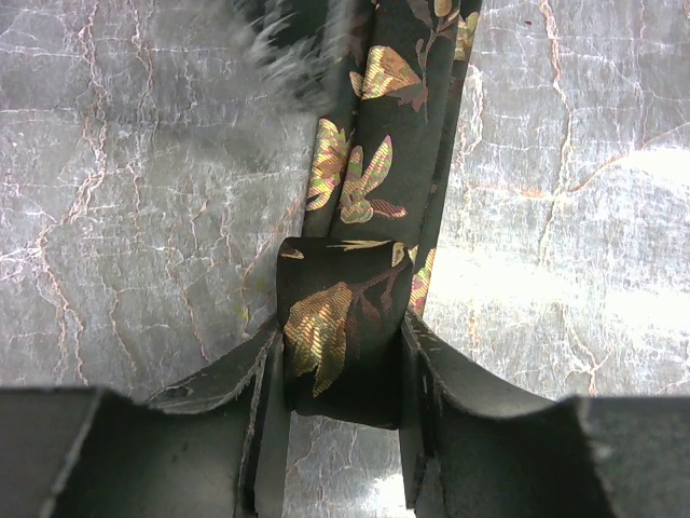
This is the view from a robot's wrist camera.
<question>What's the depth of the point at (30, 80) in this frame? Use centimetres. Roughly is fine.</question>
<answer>about 16 cm</answer>
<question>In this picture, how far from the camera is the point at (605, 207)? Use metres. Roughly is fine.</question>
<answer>about 0.18 m</answer>
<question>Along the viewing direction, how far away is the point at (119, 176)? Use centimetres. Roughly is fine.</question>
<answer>about 15 cm</answer>
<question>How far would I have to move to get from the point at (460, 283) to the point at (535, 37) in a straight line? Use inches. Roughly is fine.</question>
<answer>about 5 in</answer>
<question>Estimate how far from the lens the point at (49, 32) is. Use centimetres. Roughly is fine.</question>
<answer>about 16 cm</answer>
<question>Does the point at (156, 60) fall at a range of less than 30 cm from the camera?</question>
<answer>yes</answer>
